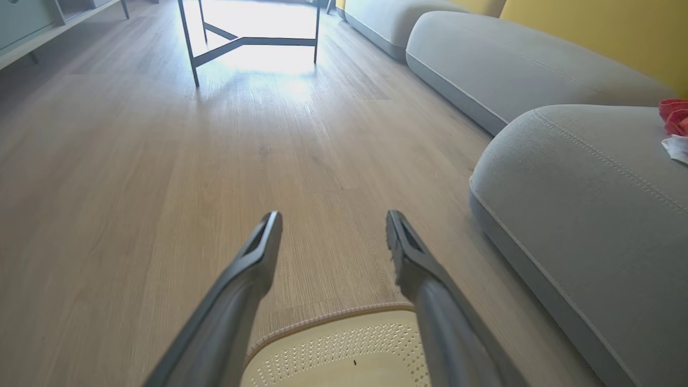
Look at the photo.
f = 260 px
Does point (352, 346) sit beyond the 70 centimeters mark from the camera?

Nope

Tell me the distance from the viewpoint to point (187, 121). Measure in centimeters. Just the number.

93.8

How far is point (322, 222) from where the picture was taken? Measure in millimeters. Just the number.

673

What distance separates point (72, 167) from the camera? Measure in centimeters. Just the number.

71.3

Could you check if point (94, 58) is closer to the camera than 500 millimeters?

Nope

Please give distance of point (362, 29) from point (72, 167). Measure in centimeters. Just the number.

199.1

